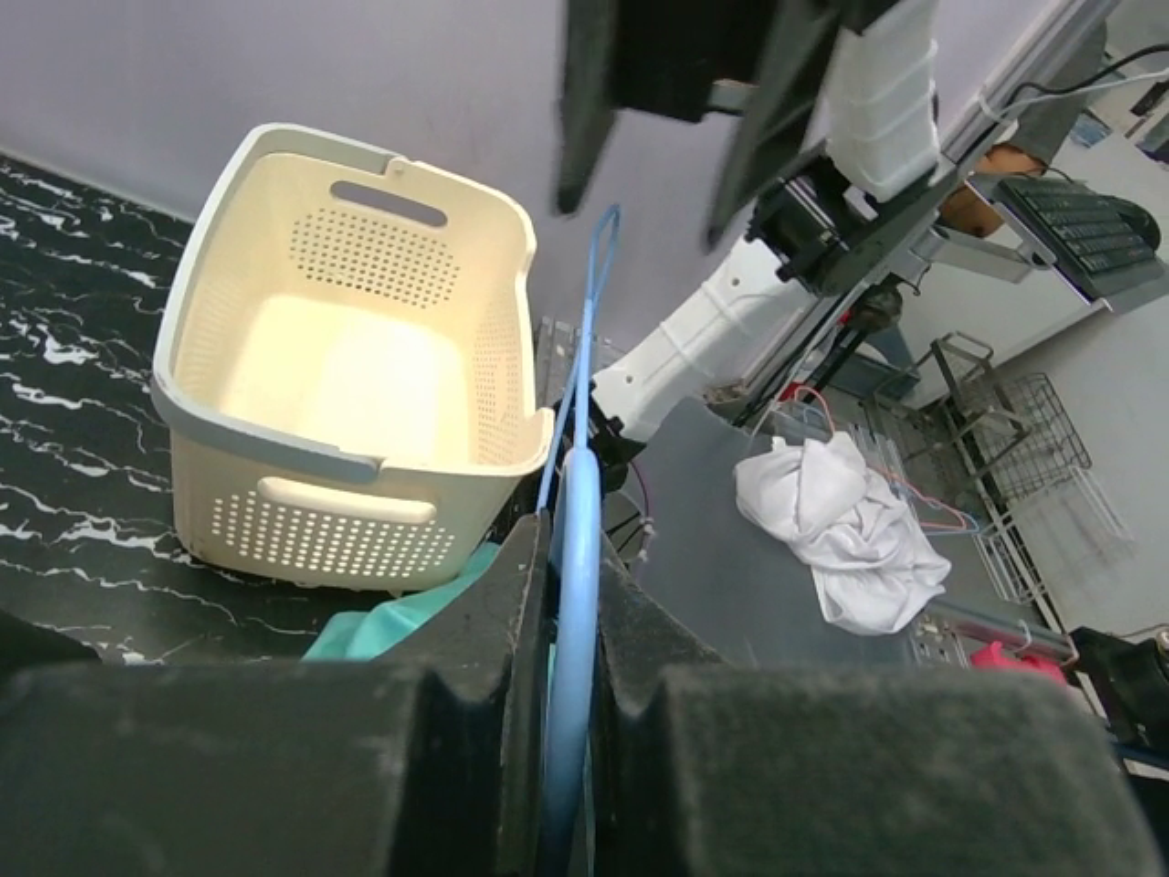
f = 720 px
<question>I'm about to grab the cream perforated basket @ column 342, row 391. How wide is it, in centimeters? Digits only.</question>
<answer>26.6</answer>
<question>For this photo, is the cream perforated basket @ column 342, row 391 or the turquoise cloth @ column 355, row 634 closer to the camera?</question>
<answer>turquoise cloth</answer>
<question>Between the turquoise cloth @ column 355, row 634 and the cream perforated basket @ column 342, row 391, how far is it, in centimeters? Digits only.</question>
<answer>29.7</answer>
